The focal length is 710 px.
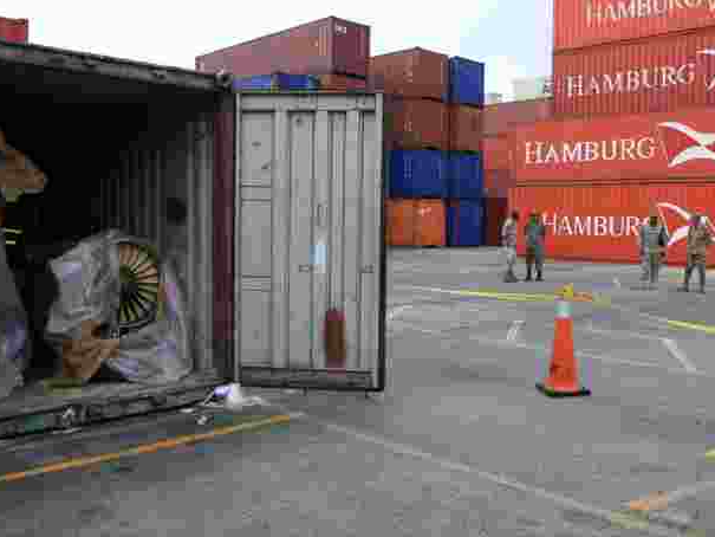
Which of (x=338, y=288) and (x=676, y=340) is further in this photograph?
(x=676, y=340)

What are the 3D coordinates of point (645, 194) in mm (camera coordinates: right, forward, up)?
(9998, 23922, 2562)

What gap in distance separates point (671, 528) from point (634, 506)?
1.03 feet

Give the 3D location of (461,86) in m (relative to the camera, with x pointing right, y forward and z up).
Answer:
(5.88, 39.43, 10.23)

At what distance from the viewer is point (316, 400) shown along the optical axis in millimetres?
6870

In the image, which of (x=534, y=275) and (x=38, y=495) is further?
(x=534, y=275)

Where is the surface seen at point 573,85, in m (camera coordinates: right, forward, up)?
(8.23, 26.31, 6.94)

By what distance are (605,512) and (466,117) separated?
1479 inches

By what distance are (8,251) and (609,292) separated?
12.2 m

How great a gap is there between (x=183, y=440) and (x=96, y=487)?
1015 mm

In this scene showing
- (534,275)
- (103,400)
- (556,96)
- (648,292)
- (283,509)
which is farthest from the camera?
(556,96)

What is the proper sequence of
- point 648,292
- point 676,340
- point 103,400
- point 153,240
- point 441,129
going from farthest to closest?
point 441,129 > point 648,292 > point 676,340 > point 153,240 > point 103,400

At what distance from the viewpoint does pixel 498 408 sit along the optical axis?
642 cm

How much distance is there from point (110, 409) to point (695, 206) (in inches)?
850

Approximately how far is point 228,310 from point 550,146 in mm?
22451

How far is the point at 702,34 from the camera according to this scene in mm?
22621

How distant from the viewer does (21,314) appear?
6.15 m

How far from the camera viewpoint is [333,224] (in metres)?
6.35

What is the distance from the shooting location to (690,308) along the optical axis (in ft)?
43.6

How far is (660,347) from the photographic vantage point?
9.38m

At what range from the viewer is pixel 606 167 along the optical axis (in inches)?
980

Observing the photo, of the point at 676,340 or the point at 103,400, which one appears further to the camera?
the point at 676,340

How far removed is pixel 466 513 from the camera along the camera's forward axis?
4.11 metres
